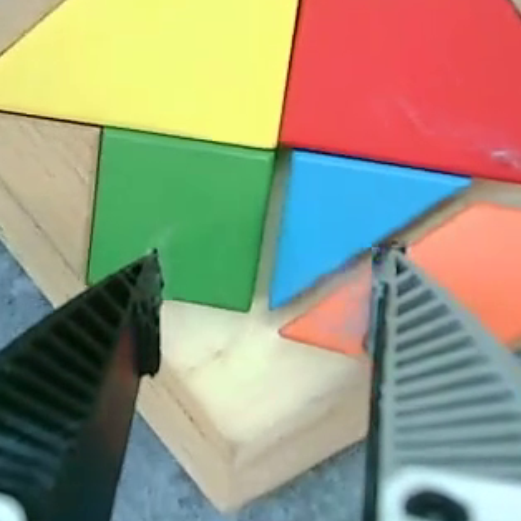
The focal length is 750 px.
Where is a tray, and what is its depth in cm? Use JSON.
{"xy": [22, 165], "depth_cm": 15.7}
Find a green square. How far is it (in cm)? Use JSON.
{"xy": [178, 219], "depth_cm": 15.3}
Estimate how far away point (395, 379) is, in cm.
9.4
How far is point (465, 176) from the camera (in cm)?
14.4
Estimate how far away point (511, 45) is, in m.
0.137
